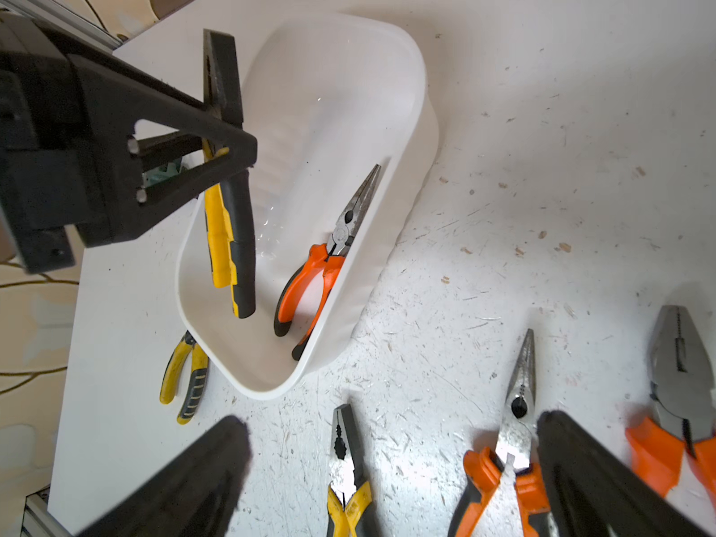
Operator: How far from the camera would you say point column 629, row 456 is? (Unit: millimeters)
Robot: around 150 millimeters
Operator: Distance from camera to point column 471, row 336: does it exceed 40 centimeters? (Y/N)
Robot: N
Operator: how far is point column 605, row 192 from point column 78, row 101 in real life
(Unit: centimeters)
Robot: around 24.8 centimeters
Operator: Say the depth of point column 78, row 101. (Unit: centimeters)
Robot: around 11.0 centimeters
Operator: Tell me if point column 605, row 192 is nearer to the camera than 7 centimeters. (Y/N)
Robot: N
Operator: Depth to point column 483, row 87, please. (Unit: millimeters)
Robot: around 209 millimeters
